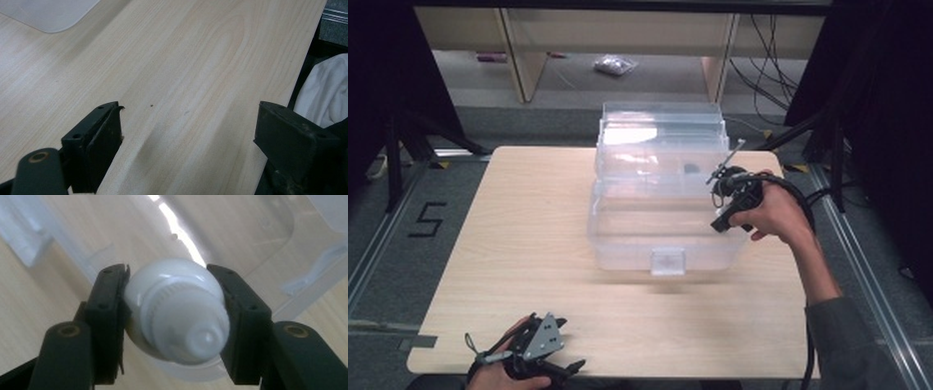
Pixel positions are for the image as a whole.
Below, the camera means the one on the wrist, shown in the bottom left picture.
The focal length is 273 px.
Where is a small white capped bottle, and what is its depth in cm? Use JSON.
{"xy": [175, 307], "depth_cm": 7.4}
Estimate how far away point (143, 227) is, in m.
0.254
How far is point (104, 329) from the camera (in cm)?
7.5
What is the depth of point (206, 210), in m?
0.258
